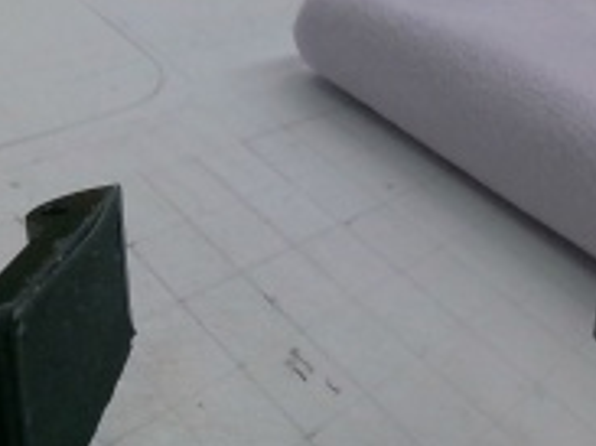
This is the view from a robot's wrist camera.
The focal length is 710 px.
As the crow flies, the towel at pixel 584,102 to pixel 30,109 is 17.4 centimetres.
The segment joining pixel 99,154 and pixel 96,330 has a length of 14.5 centimetres.
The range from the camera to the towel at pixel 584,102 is 21.0 centimetres.
